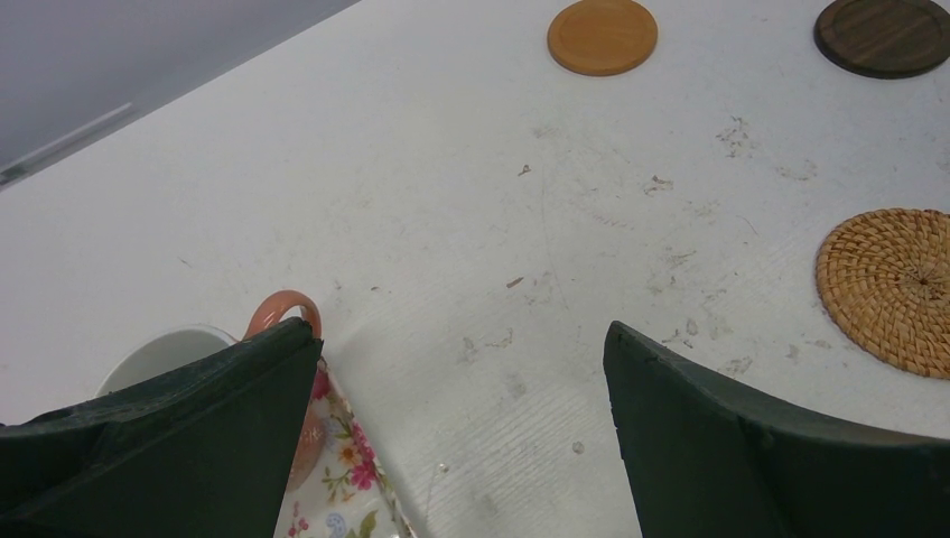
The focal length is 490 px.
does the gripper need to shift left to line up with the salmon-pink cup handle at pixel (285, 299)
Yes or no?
Yes
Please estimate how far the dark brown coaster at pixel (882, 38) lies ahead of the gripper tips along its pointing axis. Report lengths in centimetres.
28.3 cm
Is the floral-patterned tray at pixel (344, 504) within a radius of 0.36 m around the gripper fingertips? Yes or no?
Yes
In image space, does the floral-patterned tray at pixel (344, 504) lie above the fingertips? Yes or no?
No
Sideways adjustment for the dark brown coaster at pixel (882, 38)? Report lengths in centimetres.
Right: 30.6 cm
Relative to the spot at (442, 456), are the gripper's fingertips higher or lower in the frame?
Higher
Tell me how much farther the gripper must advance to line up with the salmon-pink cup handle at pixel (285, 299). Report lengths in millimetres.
68 mm
